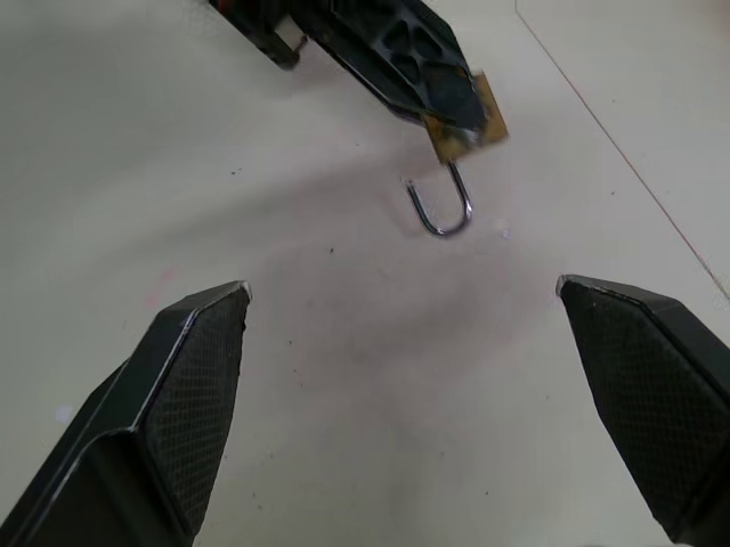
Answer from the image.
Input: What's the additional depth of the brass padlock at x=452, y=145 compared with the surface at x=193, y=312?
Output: 3 inches
